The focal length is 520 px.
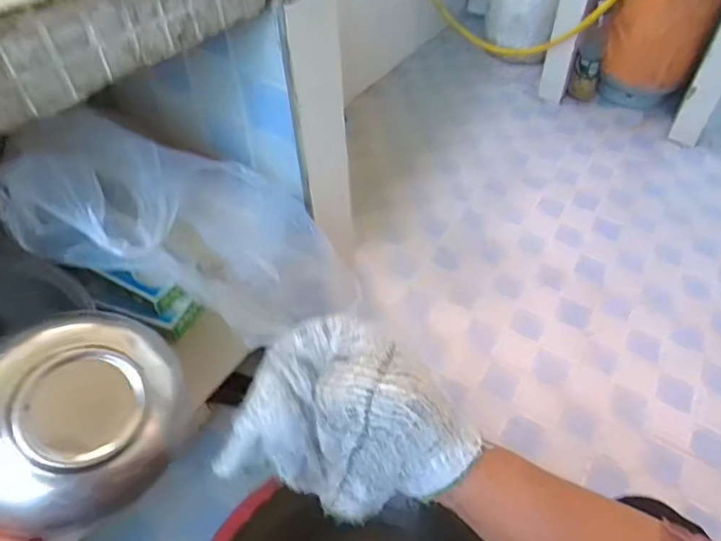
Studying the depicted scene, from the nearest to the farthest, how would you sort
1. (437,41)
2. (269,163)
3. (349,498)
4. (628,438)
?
(349,498) < (269,163) < (628,438) < (437,41)

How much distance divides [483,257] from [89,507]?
94.6 centimetres

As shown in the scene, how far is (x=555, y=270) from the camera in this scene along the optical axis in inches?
43.53

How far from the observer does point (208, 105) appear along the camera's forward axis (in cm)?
62.4

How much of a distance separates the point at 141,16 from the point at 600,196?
1.166m

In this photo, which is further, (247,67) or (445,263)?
(445,263)

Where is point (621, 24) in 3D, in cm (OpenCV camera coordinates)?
(73.5, -69.1, 132.3)

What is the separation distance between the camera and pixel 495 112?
147.1 cm

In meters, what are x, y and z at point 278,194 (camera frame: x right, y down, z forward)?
(-0.091, -0.089, 0.603)

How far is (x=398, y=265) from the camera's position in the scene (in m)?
1.135

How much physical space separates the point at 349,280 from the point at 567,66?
1192 millimetres

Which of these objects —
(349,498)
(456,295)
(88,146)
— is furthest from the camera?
(456,295)

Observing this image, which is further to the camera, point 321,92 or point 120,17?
point 321,92

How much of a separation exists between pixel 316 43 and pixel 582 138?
3.624 feet

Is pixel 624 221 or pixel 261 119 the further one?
pixel 624 221

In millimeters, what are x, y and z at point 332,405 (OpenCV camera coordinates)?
(-15, 79, 322)

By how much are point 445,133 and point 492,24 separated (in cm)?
51.7

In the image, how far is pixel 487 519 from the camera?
33.9 cm

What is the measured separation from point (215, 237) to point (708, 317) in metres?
0.993

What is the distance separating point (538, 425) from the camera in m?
0.905

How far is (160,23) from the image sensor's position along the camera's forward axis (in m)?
0.380

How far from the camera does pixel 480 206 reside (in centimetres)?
132.2

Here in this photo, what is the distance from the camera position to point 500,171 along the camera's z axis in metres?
1.428
